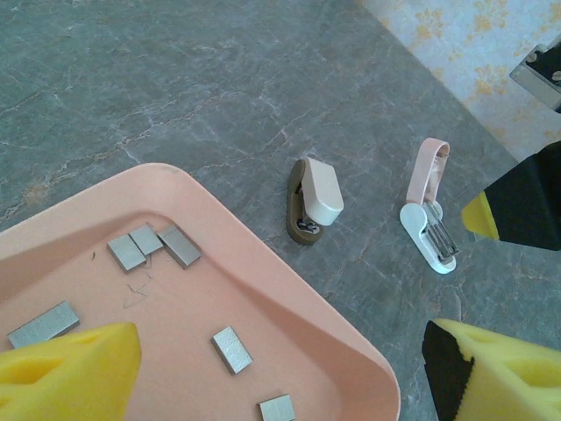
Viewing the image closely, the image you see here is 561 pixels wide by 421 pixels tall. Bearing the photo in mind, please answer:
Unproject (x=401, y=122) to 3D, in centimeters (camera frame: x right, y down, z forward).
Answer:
(15.2, -10.8, 41.6)

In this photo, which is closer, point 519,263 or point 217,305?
point 217,305

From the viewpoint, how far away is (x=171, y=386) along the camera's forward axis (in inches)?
6.64

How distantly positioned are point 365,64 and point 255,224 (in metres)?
0.335

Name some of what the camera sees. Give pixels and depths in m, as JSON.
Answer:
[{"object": "salmon-pink shallow rectangular plastic tray", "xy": [174, 321], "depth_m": 0.186}]

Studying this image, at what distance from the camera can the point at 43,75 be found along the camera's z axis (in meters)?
0.244

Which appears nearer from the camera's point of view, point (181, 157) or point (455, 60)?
point (181, 157)

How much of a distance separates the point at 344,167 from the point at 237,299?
6.84 inches

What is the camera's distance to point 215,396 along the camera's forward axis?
0.569 feet

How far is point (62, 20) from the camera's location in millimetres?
282

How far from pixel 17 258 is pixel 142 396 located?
84 mm

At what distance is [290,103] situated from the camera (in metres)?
0.345

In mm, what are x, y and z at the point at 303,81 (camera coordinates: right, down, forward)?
(30, -144, 380)

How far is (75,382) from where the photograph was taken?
68mm

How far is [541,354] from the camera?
2.73 inches

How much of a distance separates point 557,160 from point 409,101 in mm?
284

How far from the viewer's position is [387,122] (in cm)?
40.2

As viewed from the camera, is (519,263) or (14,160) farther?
(519,263)
